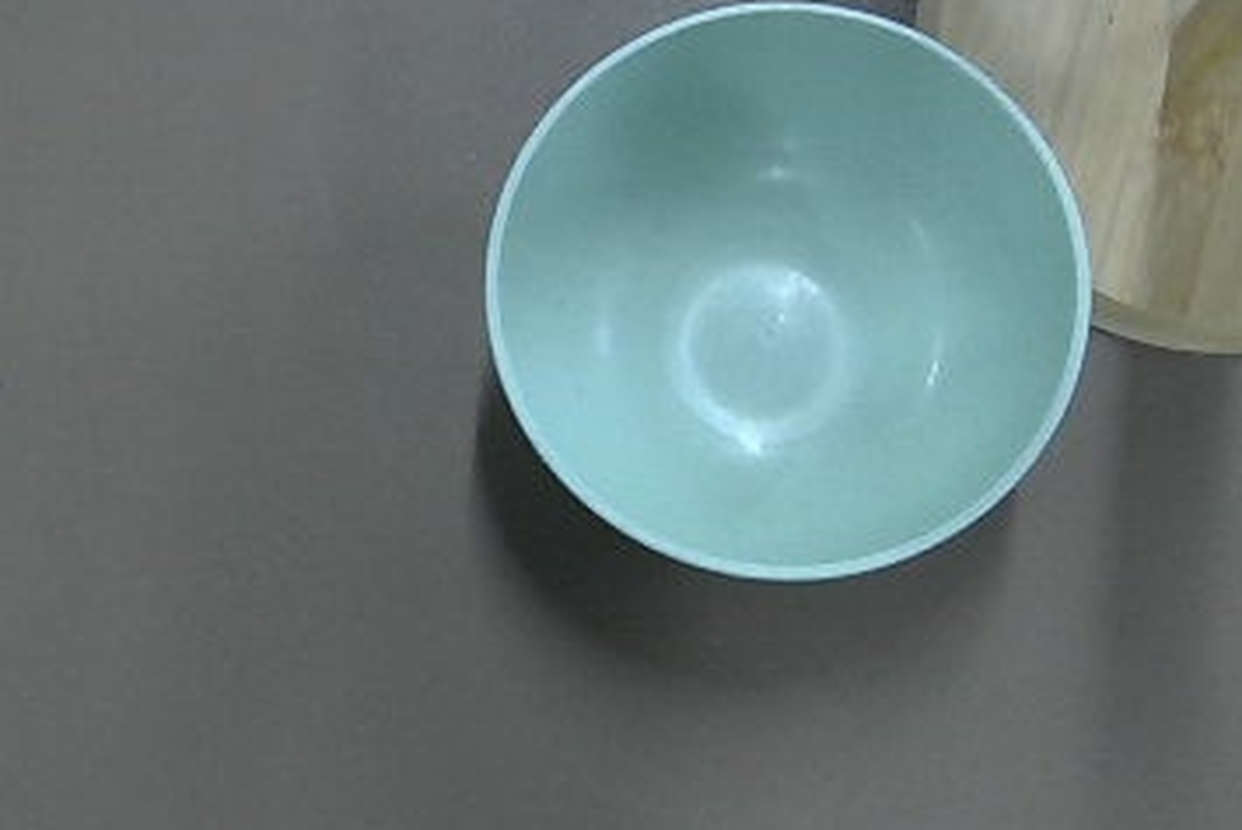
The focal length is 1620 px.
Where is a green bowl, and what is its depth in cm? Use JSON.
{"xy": [792, 274], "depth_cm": 41.0}
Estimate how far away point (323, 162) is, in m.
0.44
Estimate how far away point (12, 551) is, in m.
0.42
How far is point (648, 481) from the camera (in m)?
0.38
